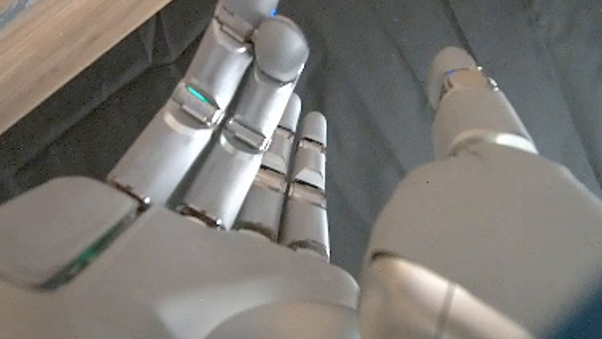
[request] Pixel 3,45 and pixel 505,35: which one is nearer to the camera?
[reply] pixel 3,45
[request] Depth estimate for pixel 88,61, please. Answer in millimeters.
[reply] 430 mm
[request] Calculate the distance from pixel 505,35 to pixel 370,113. Answer in millimeters.
[reply] 224 mm
[request] Find the depth of pixel 370,113. Answer in millimeters.
[reply] 543 mm
[request] How far is pixel 376,8 from where the picture was taken? Answer in millimeters.
[reply] 509 mm
